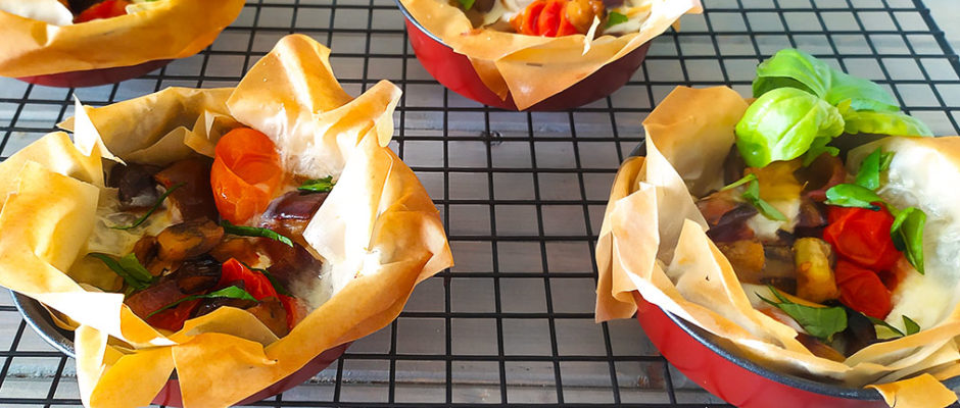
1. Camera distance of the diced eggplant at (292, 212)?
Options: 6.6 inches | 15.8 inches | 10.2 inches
15.8 inches
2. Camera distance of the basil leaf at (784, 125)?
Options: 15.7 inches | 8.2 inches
15.7 inches
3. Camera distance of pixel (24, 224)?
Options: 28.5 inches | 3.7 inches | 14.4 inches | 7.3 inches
14.4 inches
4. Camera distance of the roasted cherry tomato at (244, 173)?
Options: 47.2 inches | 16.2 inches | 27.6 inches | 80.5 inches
16.2 inches
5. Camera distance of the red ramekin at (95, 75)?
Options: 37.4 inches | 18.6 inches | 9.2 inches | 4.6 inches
18.6 inches
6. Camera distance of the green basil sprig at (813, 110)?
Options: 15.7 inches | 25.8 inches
15.7 inches
